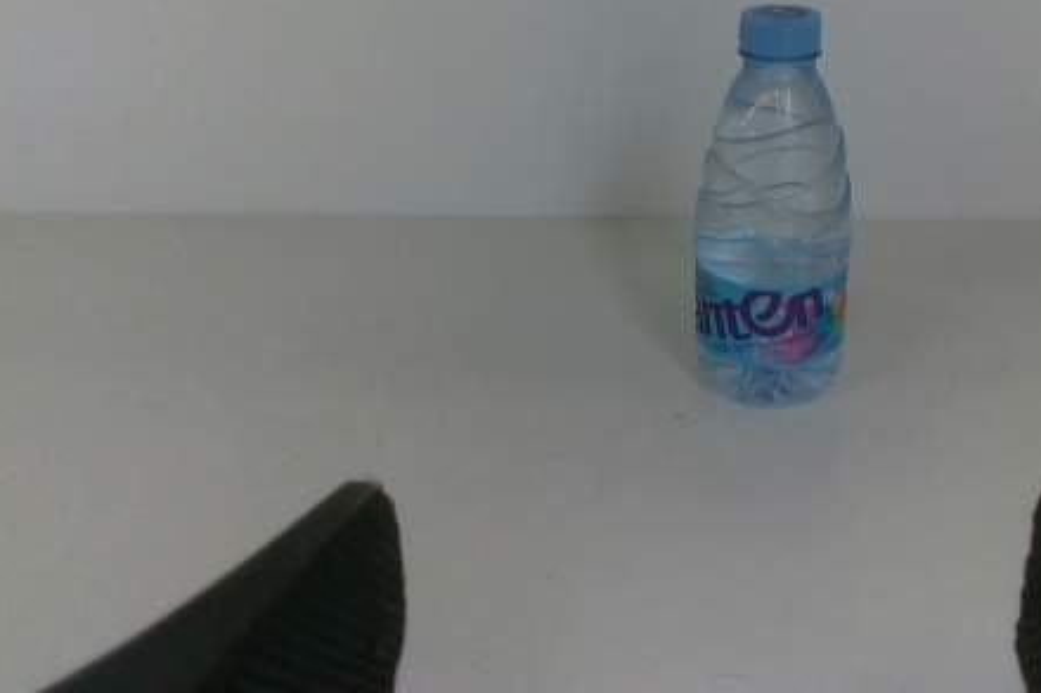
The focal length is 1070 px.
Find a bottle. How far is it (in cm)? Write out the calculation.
Position in the image: (772, 197)
Edges: (773, 5), (773, 405)
Apparent span = 405 - 5 = 400 px
Actual span ~ 16.5 cm
Distance = focal length * actual span / apparent span = 1070 * 16.5 / 400 = 44.1 cm
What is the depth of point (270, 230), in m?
0.64
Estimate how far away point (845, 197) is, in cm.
43.8
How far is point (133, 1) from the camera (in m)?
0.60
